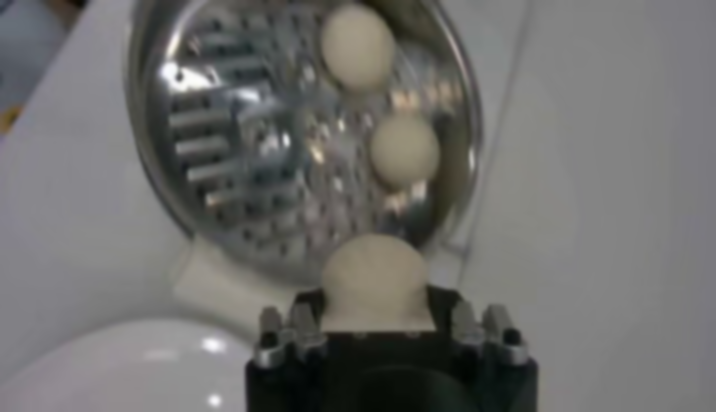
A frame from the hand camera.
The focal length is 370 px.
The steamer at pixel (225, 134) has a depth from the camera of 32 cm.
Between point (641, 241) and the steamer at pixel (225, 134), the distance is 47 cm.
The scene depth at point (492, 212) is 63 cm.
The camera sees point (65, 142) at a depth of 39 cm.
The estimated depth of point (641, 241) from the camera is 43 cm.
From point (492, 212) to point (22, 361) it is 63 cm.
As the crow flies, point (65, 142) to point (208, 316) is 24 cm.
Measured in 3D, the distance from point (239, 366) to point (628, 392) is 42 cm.
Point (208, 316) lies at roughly 43 cm from the camera.
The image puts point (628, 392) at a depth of 37 cm.
